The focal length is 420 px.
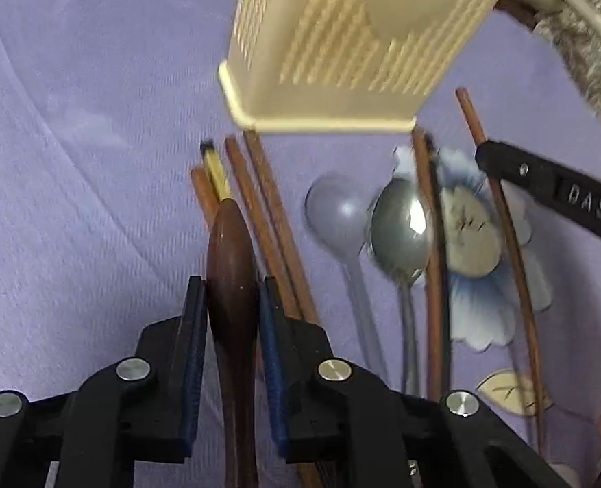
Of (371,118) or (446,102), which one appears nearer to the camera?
(371,118)

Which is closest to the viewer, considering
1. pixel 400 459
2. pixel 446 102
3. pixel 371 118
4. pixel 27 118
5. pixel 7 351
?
pixel 400 459

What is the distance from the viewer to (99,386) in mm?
67

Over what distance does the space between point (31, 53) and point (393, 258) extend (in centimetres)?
24.6

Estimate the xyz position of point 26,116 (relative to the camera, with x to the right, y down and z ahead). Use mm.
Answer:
(-145, -65, 182)

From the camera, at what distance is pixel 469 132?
0.307 m

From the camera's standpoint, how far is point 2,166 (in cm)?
16.4

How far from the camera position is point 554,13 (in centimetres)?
63.9

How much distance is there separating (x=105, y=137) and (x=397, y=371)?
0.183 meters

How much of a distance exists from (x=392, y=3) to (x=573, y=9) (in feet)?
2.241

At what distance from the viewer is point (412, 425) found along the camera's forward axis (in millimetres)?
71

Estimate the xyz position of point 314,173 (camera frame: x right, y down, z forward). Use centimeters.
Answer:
(0.8, -3.9, 22.9)

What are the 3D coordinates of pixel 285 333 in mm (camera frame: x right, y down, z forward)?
(-3, 20, 94)

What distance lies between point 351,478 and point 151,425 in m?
0.034

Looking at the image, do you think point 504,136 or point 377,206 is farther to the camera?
point 504,136

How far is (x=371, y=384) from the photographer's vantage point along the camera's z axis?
7.6 cm

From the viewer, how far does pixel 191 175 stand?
0.200 m

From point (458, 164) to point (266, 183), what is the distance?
0.489ft

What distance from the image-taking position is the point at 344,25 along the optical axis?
0.605ft

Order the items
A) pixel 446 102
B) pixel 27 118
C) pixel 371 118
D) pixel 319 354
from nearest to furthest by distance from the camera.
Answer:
1. pixel 319 354
2. pixel 27 118
3. pixel 371 118
4. pixel 446 102

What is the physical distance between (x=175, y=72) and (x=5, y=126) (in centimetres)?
10.8

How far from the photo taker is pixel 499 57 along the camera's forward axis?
0.411 m

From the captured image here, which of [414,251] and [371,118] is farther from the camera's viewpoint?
[371,118]
